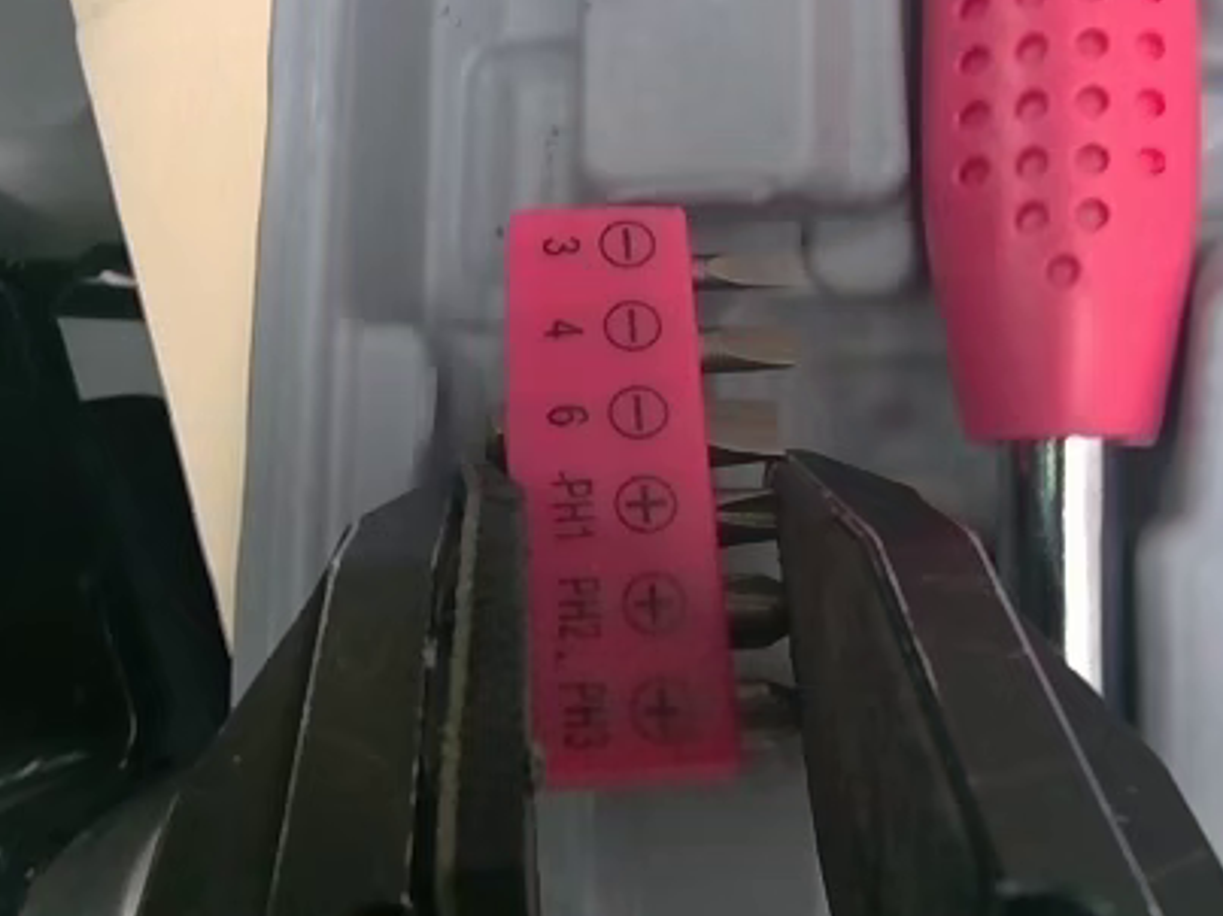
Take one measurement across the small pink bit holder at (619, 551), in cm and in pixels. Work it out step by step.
Actual span ≈ 4.8 cm
Edges: (586, 209), (642, 782)
Span in the image = √((642 - 586)² + (782 - 209)²) = 576 px
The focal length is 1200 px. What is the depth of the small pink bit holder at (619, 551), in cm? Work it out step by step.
Depth = focal length · actual span / span in the image = 1200 · 4.8 / 576 = 10.0 cm
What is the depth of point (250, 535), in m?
0.122
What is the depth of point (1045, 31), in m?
0.098
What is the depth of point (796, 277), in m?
0.112
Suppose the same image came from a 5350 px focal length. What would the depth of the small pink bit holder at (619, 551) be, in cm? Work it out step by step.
Depth = focal length · actual span / span in the image = 5350 · 4.8 / 576 = 44.6 cm
